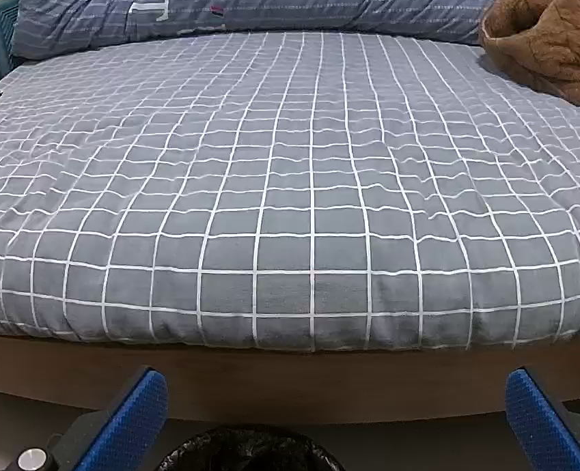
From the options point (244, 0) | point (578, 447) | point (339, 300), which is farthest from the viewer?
point (244, 0)

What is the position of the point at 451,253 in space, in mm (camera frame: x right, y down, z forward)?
(147, 16, 366)

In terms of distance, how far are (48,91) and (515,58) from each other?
3.379 ft

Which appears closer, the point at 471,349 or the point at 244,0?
the point at 471,349

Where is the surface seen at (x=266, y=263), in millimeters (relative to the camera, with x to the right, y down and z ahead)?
(-21, 24, 364)

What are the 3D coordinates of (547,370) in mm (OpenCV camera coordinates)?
(306, 161, 417)

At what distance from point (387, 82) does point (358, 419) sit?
22.71 inches

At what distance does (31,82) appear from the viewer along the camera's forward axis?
91.7cm

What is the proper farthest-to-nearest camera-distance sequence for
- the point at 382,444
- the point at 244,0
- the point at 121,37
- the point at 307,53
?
1. the point at 121,37
2. the point at 244,0
3. the point at 307,53
4. the point at 382,444

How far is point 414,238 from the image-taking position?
1.238 ft

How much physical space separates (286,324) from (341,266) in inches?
2.71

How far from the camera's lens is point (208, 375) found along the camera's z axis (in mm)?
436

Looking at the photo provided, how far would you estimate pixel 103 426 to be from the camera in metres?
0.083

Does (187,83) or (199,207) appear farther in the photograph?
(187,83)

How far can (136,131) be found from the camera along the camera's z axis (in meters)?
0.582

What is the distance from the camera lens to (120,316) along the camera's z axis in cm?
36.2

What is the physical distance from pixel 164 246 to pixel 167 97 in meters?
0.411

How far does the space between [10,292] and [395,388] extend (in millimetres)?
438

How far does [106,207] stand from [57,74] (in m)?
0.765

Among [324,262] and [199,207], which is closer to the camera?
[324,262]

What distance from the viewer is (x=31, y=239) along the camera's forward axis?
1.305 feet

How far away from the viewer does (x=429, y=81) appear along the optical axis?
2.432 ft

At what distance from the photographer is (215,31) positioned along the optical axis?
1.087 meters
